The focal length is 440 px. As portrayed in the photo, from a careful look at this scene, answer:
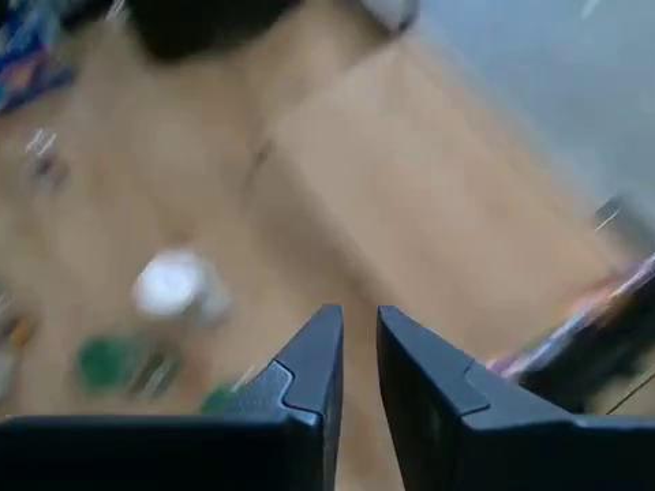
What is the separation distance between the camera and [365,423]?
1.345ft

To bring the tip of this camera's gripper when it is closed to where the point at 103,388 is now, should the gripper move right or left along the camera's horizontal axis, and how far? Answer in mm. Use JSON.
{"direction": "left", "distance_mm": 176}

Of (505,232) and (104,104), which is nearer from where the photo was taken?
(505,232)

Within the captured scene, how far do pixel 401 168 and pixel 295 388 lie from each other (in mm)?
391

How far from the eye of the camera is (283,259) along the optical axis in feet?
1.508

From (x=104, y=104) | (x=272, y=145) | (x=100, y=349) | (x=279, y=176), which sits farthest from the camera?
(x=104, y=104)

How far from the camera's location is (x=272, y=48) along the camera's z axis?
0.541 meters

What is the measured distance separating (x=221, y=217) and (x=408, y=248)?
204mm

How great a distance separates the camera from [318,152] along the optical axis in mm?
444

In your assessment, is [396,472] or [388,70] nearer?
[396,472]

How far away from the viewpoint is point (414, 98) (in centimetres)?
45.6

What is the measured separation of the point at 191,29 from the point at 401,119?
0.273 meters

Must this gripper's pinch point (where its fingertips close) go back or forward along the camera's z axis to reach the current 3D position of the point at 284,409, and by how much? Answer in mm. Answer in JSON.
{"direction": "back", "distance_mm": 51}

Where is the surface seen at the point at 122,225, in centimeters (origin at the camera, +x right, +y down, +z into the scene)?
(-22.5, -2.2, 47.7)

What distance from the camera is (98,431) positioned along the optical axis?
34 mm

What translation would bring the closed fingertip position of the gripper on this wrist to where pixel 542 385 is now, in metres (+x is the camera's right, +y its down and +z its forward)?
(0.123, 0.067, 0.161)

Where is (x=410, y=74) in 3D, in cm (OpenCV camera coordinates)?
(8.7, -18.0, 46.5)

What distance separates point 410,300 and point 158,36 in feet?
1.335

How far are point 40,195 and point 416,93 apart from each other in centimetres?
43.2

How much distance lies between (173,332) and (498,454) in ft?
1.423

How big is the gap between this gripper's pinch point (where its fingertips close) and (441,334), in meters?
0.298

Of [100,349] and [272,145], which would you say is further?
[272,145]

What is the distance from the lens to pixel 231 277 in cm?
45.6

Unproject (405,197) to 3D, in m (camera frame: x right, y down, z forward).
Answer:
(0.075, -0.047, 0.426)

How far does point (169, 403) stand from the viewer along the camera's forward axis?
421mm

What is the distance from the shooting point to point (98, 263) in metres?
0.465

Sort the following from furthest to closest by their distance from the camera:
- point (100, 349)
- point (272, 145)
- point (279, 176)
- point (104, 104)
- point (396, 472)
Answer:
point (104, 104) > point (279, 176) > point (272, 145) > point (396, 472) > point (100, 349)
